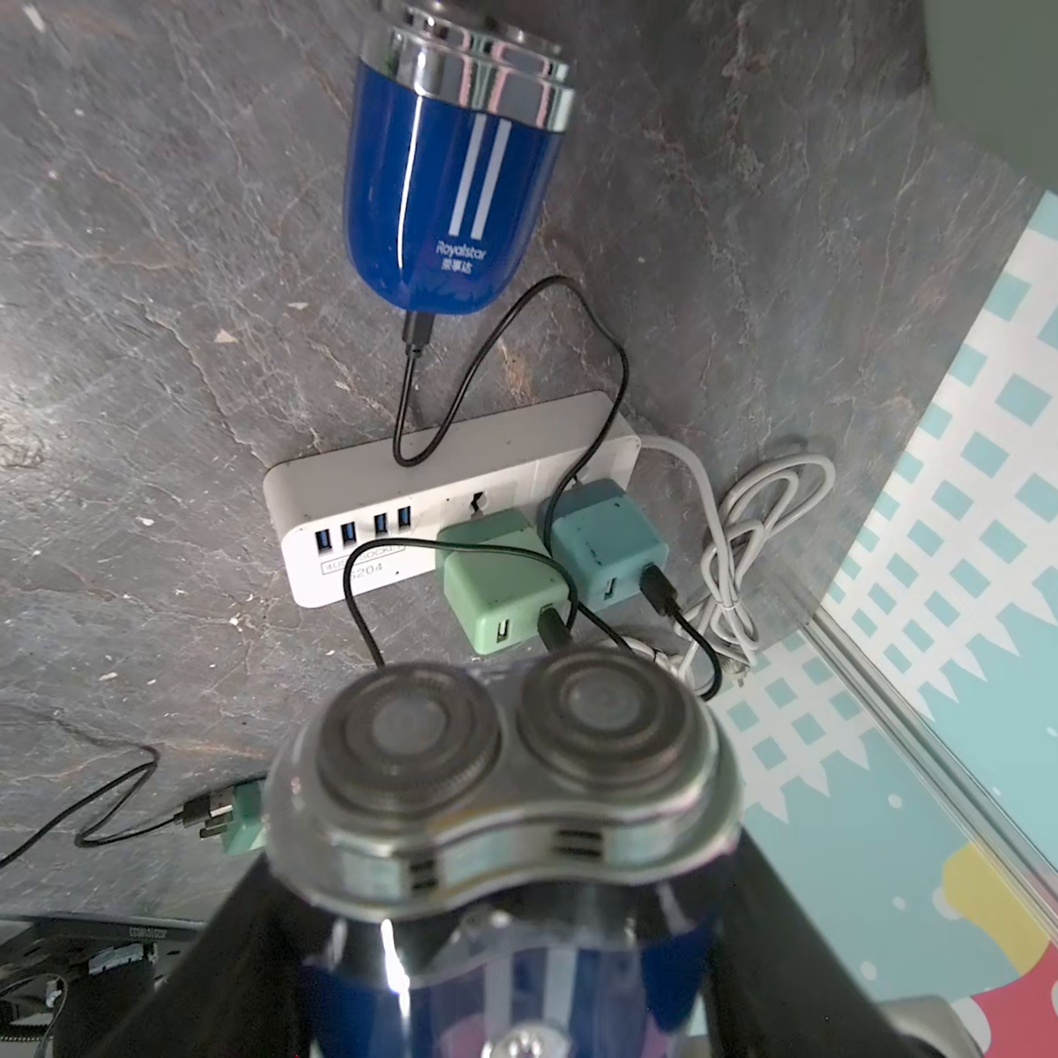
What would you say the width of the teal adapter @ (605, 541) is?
My estimate is 42 millimetres.
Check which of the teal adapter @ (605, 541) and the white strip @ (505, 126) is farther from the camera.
That would be the teal adapter.
